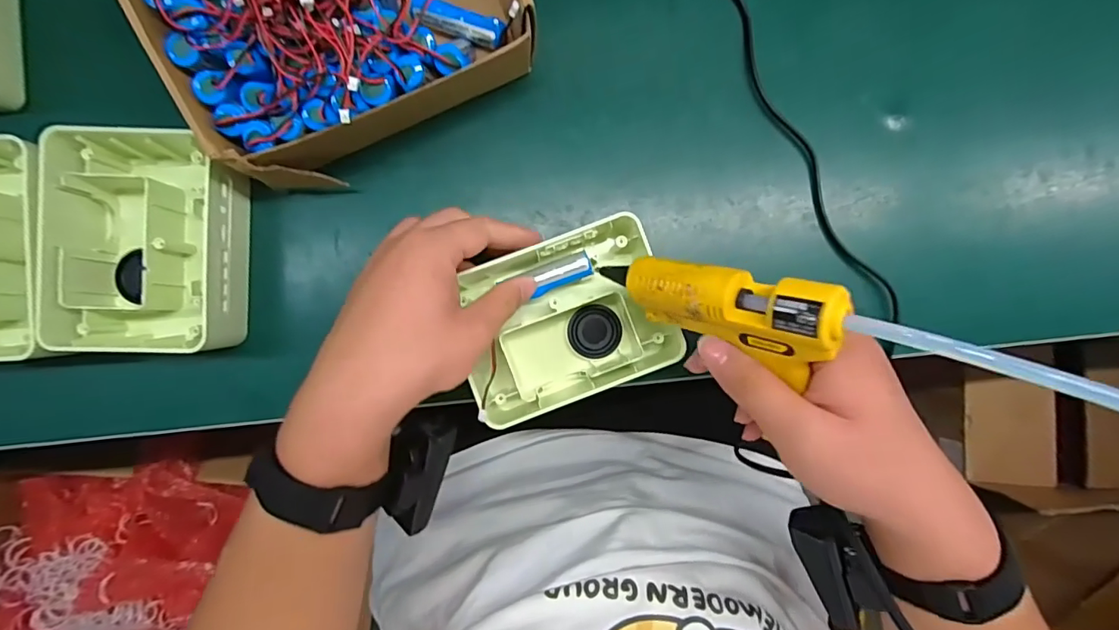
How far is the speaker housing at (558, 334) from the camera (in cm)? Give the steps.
Opposite edges: (478, 411), (683, 333)
Physical size ≈ 15.3 cm
Size in pixels = √((683 - 478)² + (411 - 333)²) = 219 px
Focal length ≈ 500 px
Distance = focal length · physical size / size in pixels = 500 · 15.3 / 219 = 34.9 cm
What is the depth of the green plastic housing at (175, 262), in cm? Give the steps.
Opposite edges: (143, 127), (143, 352)
Physical size ≈ 15.1 cm
Size in pixels = 352 - 127 = 225 px
Distance = focal length · physical size / size in pixels = 500 · 15.1 / 225 = 33.6 cm
